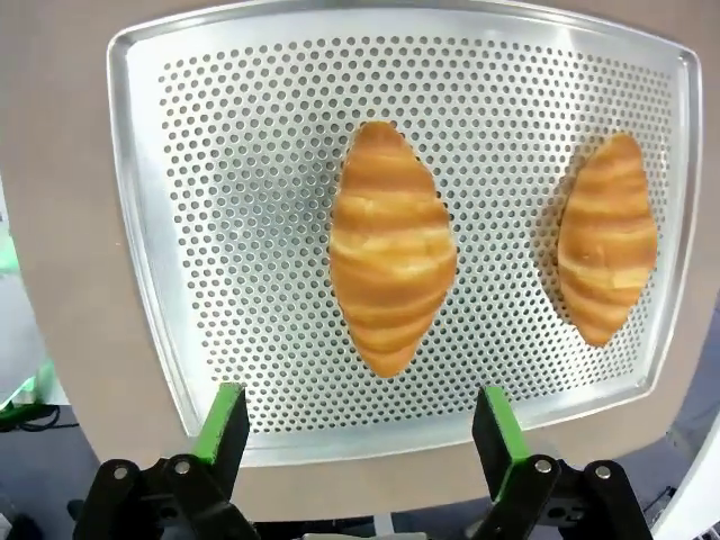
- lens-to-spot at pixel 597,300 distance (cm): 22.8
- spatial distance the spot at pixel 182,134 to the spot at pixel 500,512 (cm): 22.8
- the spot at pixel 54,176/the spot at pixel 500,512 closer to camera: spot at pixel 500,512
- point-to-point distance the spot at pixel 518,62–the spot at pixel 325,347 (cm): 21.6
